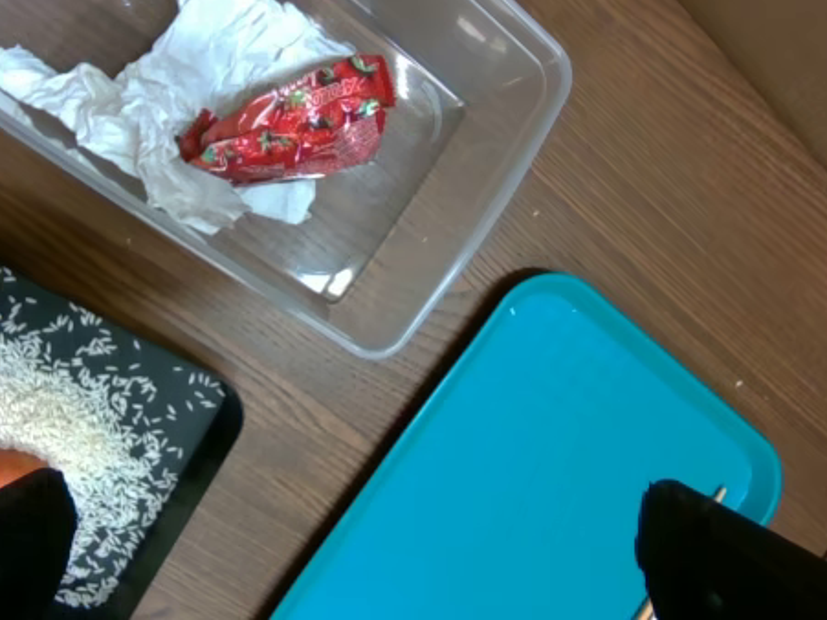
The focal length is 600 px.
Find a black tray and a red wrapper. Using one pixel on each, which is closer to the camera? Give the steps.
Black tray: pixel (202, 430), depth ≈ 36.8 cm
Red wrapper: pixel (305, 132), depth ≈ 30.8 cm
Compare the depths: 30.8 < 36.8
Closer to the camera: red wrapper
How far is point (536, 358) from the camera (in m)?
0.420
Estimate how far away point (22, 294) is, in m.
0.333
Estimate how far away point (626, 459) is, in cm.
45.0
